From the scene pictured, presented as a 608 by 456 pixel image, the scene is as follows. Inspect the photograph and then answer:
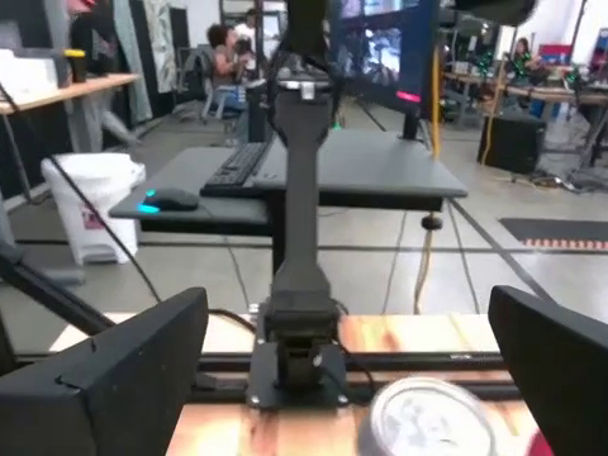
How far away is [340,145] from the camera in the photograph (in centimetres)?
116.7

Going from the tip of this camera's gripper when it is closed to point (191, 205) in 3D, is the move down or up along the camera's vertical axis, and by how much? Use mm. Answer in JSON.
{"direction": "up", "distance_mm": 67}

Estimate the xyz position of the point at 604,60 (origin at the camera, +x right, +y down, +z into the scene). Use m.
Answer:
(3.056, -1.702, 4.054)

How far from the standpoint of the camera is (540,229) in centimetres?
306.9

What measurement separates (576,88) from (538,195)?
4.402 ft

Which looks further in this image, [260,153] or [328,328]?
[260,153]

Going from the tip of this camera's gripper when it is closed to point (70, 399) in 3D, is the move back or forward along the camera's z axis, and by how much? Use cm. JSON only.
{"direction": "back", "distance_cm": 5.1}

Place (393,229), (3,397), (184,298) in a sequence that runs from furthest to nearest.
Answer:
1. (393,229)
2. (184,298)
3. (3,397)

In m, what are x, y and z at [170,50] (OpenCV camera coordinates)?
(-1.530, -2.044, 4.734)

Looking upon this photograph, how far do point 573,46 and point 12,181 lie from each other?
581.9 cm

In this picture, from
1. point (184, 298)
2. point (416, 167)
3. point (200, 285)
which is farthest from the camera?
point (200, 285)

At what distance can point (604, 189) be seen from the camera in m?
3.878

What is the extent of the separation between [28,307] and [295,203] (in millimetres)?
1970

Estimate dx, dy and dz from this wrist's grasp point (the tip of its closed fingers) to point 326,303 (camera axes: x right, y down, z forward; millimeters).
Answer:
(13, 67, 358)

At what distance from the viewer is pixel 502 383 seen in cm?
54.1

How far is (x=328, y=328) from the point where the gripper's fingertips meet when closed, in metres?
0.376

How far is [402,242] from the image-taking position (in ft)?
9.014

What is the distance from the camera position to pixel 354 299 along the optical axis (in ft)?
6.967

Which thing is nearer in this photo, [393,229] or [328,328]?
[328,328]

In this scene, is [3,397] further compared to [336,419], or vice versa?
[336,419]

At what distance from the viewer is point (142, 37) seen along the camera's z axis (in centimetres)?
433.5

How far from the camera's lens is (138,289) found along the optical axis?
216.4 cm

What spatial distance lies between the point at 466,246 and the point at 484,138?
2337 millimetres

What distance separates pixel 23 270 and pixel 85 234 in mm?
2079

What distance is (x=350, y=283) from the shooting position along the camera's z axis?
7.475 ft

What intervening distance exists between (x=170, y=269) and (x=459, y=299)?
1624mm

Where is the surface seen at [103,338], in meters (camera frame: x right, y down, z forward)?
(-0.036, 0.020, 0.075)
